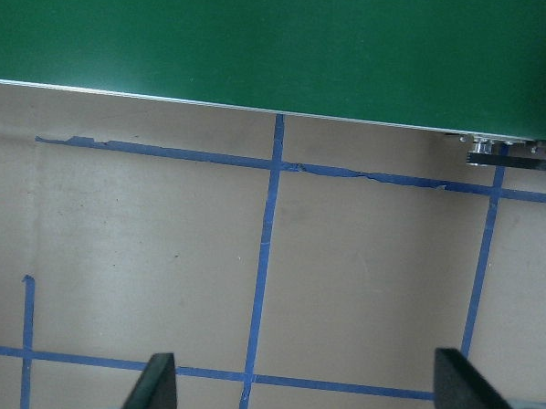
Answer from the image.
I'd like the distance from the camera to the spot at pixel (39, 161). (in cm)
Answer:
44.0 centimeters
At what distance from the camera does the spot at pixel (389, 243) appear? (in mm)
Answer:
461 millimeters
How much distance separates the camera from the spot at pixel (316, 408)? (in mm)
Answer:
483 millimeters
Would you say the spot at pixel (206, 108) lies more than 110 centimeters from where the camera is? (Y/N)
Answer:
N
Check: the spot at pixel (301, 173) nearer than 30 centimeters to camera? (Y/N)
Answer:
N
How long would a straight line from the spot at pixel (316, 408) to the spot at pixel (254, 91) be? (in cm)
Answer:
35.6 centimeters
